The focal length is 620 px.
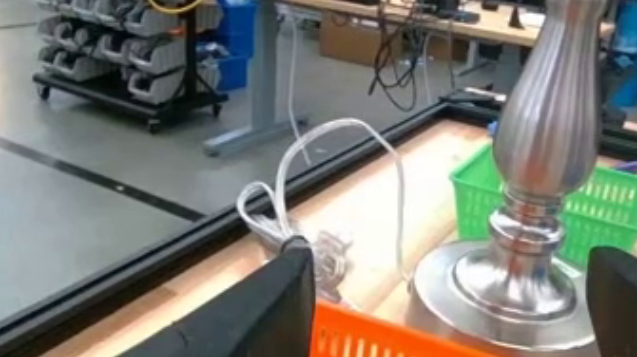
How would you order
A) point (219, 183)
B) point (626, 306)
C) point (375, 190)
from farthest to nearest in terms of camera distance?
point (219, 183) > point (375, 190) > point (626, 306)

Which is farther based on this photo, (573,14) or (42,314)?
(42,314)

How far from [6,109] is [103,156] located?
28.07 inches

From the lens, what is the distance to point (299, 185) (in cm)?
53.7

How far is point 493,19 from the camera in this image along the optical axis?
211.6 cm

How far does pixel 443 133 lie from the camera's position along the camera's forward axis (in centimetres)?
74.1

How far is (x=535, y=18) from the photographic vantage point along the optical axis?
2206 mm

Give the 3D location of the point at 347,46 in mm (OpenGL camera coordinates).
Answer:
(178, 770, -3589)

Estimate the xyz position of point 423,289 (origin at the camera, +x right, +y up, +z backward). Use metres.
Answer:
(0.065, -0.068, -0.373)

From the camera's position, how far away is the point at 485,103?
32.52 inches

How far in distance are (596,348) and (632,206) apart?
0.20 meters

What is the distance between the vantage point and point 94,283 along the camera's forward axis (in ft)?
1.29

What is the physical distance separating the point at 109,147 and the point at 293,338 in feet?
8.55

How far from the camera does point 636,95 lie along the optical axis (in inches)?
133.92

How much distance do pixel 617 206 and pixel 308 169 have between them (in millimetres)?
270

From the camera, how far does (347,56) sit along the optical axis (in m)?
3.61

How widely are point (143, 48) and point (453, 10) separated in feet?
4.45

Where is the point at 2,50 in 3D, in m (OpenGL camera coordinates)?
(-1.768, 0.732, -3.735)

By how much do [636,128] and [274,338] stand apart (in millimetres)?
812

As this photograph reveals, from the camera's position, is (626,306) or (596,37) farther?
(596,37)

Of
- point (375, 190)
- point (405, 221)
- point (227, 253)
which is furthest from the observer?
point (375, 190)

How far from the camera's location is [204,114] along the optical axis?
2995mm

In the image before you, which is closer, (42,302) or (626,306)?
(626,306)
